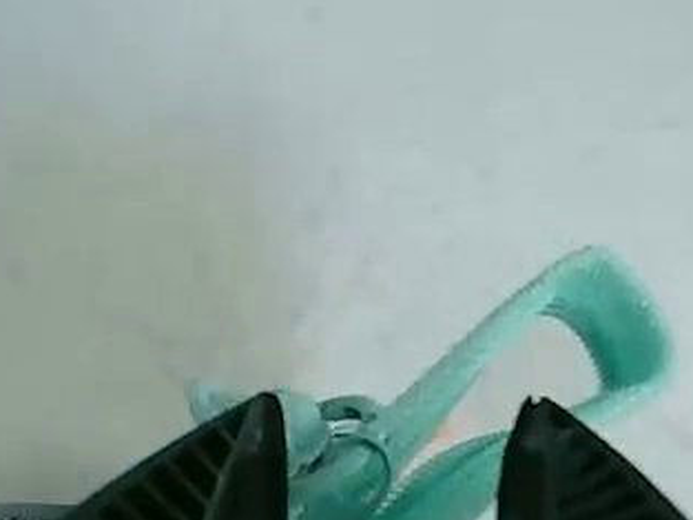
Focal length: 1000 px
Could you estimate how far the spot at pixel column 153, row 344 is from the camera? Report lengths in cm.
34.9 centimetres
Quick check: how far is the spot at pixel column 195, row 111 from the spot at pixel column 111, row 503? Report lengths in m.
0.279 metres
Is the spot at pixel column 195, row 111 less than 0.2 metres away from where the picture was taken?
No
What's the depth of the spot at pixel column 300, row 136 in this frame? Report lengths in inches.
14.7 inches
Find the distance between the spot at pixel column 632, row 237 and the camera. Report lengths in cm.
36.8 centimetres
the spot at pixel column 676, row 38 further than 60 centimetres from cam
No
